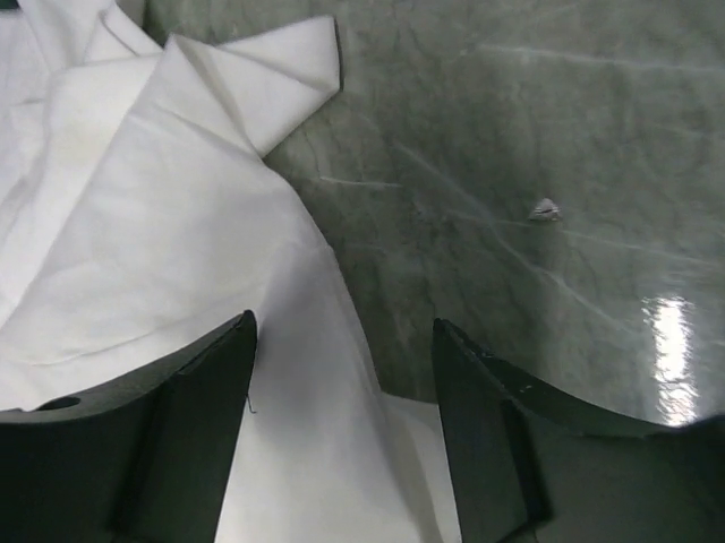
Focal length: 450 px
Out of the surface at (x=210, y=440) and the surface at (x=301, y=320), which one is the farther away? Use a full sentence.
Between the surface at (x=210, y=440) and the surface at (x=301, y=320), the more distant from the lens is the surface at (x=301, y=320).
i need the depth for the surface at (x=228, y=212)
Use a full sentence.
From the lens, the surface at (x=228, y=212) is about 16.2 cm away.
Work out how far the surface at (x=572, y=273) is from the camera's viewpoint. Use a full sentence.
The z-distance from the camera to the surface at (x=572, y=273) is 13.9 cm.
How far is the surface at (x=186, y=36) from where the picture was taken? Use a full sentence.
The camera sees the surface at (x=186, y=36) at a depth of 18.4 cm.
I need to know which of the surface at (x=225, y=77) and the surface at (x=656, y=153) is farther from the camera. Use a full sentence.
Between the surface at (x=225, y=77) and the surface at (x=656, y=153), the object deeper in the scene is the surface at (x=225, y=77).
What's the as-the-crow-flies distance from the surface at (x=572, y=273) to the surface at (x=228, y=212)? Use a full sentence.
The straight-line distance between the surface at (x=572, y=273) and the surface at (x=228, y=212) is 11.9 cm.
